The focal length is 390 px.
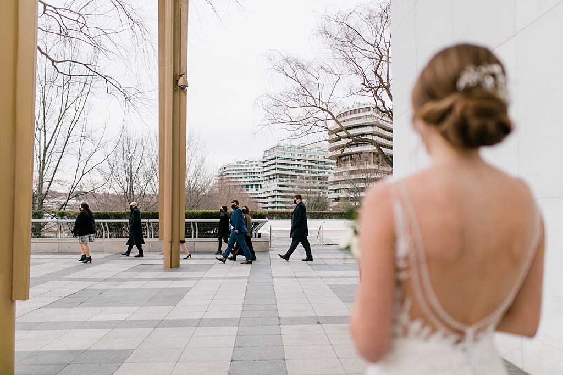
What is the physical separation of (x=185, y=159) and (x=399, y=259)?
10532 millimetres

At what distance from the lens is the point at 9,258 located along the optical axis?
343cm

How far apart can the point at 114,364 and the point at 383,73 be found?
13.0 metres

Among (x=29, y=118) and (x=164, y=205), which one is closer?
(x=29, y=118)

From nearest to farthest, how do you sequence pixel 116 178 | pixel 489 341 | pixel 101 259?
pixel 489 341 < pixel 101 259 < pixel 116 178

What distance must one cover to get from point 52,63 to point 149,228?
1179cm

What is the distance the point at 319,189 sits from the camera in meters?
58.8

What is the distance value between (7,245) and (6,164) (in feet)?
2.32

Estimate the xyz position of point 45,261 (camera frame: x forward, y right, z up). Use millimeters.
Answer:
(12820, -7698, -2402)

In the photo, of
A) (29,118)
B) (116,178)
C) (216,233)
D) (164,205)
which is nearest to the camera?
(29,118)

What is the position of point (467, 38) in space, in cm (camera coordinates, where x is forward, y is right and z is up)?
(431, 203, 163)

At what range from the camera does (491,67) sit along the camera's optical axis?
1093mm

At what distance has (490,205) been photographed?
1073 mm

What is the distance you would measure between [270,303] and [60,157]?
16846mm

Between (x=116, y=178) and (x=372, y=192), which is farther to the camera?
(x=116, y=178)

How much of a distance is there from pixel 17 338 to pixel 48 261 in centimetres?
885

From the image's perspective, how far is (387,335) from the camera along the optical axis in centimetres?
110

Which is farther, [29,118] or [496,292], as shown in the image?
[29,118]

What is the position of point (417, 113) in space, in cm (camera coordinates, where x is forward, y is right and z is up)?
(116, 40, 22)

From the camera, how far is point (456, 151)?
111 centimetres

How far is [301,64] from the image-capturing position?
15.1 meters

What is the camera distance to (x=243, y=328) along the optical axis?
17.1ft

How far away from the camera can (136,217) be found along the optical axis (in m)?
13.2
